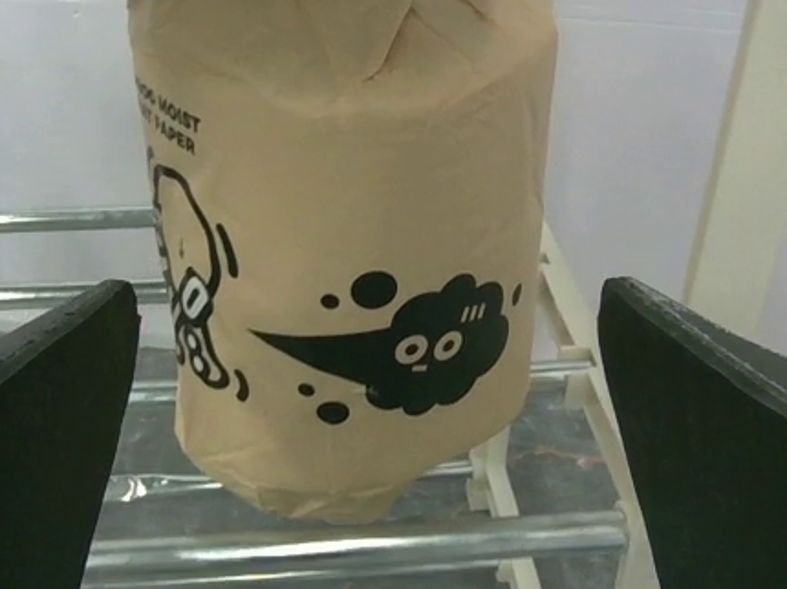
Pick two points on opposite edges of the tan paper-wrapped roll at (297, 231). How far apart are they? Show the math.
Actual size ~ 9.1 cm
Edges: (158, 231), (539, 231)
Size in the image = 539 - 158 = 381 px
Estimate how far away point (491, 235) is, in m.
0.18
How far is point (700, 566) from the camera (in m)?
0.10
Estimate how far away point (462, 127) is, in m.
0.16
